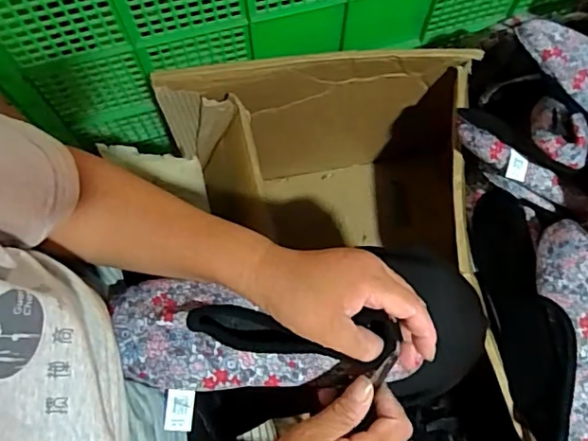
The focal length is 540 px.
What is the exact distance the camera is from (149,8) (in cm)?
67.5

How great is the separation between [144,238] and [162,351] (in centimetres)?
8.8

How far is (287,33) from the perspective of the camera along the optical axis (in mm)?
779

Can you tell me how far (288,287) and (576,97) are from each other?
44.6 cm

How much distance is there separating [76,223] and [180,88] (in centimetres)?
37.1

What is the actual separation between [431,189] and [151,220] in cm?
64.8

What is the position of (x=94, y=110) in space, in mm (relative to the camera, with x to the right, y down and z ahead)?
(-306, -169, 835)

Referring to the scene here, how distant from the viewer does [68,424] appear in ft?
0.974

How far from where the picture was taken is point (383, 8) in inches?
30.93

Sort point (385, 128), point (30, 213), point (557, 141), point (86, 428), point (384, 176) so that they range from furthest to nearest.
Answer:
point (384, 176)
point (385, 128)
point (557, 141)
point (30, 213)
point (86, 428)

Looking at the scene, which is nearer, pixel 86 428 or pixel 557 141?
pixel 86 428

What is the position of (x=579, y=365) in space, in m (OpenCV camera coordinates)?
(0.287, 0.146, 0.544)

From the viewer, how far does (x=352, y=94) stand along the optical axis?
79.3 centimetres

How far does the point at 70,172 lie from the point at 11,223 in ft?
0.207

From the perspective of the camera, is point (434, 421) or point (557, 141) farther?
point (434, 421)

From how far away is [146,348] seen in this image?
0.418 meters

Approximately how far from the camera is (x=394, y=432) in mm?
371

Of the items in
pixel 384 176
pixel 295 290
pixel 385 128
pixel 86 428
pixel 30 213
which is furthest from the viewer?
pixel 384 176

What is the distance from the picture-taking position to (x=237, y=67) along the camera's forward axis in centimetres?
71.8

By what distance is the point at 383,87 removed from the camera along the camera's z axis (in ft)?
2.556

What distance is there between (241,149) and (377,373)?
388 mm

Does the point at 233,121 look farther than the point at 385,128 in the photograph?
No

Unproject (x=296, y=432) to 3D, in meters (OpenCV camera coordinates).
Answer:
(0.002, 0.145, 0.372)
